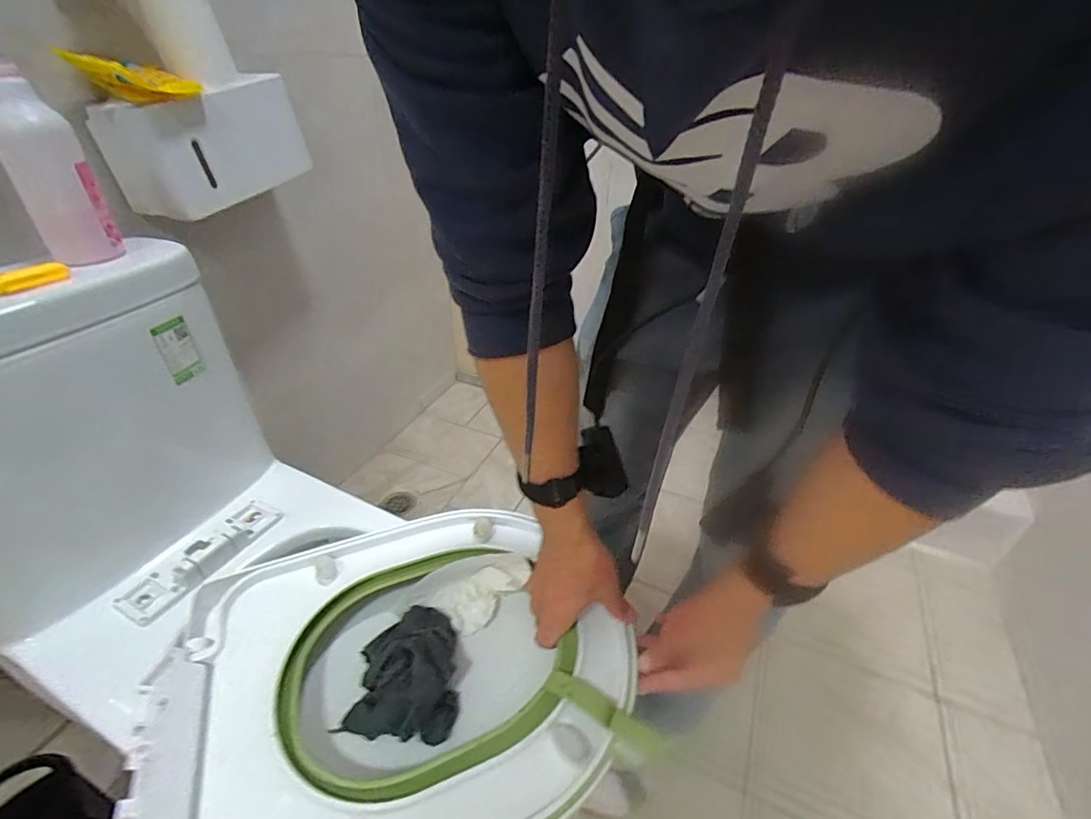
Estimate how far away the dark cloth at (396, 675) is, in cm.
50.1
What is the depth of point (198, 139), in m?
0.658
